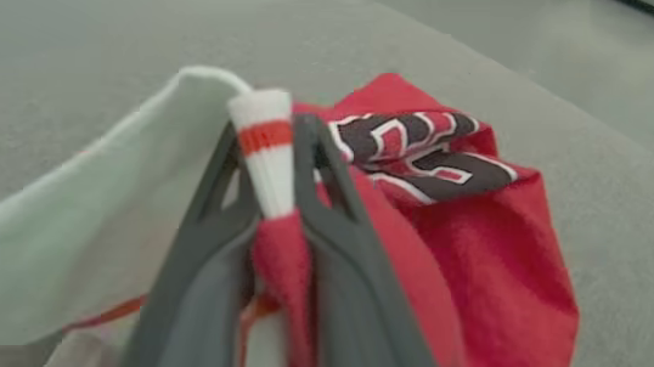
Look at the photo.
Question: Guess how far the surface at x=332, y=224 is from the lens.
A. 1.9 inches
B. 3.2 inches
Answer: B.

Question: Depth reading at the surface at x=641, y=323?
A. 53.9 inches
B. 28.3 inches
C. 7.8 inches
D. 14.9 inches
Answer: D.

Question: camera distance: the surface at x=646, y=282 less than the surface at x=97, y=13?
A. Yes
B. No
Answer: A.

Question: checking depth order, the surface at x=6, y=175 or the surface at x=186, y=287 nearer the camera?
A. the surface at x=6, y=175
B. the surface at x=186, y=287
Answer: B.

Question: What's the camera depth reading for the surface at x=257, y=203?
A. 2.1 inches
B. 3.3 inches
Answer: B.

